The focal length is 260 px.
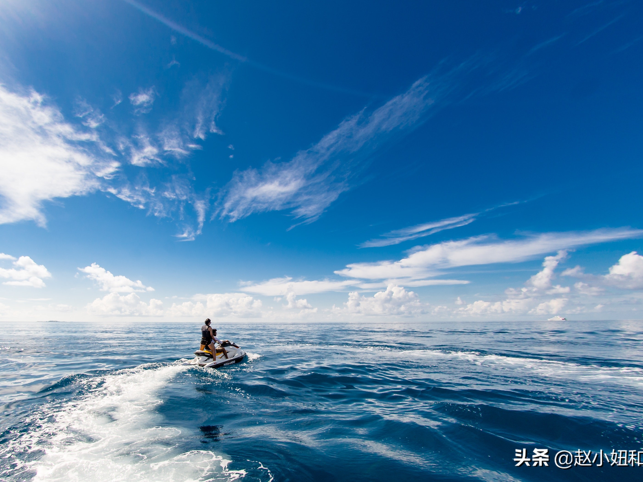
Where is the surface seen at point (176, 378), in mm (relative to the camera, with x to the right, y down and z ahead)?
(-9312, 9162, 17548)

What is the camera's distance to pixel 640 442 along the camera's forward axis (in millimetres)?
8030

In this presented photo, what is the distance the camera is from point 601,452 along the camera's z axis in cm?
767

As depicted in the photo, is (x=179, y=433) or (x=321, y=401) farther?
(x=321, y=401)

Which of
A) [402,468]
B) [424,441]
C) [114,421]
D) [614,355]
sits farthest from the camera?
[614,355]

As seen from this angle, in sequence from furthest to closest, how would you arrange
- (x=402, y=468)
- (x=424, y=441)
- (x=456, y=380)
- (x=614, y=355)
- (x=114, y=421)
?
(x=614, y=355) > (x=456, y=380) > (x=114, y=421) > (x=424, y=441) > (x=402, y=468)

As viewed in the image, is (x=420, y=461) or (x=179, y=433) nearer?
(x=420, y=461)

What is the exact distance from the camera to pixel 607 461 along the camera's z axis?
23.8 ft

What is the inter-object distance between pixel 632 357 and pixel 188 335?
221ft

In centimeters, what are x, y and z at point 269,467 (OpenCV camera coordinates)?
(-137, 626, 717)

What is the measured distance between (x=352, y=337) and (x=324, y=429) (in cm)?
4426

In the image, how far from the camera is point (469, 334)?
5409 cm

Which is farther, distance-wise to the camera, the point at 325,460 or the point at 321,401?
the point at 321,401

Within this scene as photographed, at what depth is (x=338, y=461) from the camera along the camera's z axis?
296 inches

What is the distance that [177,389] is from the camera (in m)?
15.4

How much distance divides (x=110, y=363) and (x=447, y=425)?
2625 centimetres

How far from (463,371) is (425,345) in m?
18.0

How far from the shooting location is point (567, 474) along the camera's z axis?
6844 millimetres

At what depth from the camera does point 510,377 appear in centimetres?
1653

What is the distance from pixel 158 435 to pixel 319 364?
14309 mm

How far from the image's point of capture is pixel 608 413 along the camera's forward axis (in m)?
10.3

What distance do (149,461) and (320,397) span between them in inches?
315

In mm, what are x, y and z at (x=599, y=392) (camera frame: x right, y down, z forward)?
(14904, 8252, 13010)
